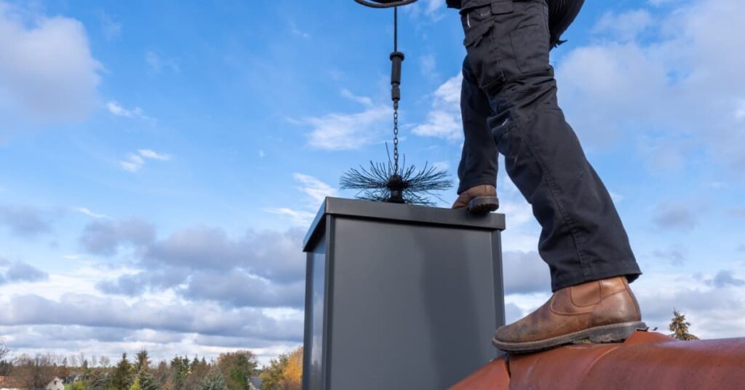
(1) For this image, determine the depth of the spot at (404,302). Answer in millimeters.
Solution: Around 2207 millimeters.
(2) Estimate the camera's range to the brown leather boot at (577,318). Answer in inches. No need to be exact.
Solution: Around 60 inches.
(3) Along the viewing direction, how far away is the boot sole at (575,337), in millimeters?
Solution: Around 1518 millimeters.
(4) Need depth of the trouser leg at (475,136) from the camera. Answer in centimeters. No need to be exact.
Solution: Around 226 centimeters.
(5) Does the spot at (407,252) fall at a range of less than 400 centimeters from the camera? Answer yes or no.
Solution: Yes.
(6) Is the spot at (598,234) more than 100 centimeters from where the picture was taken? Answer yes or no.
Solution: Yes.
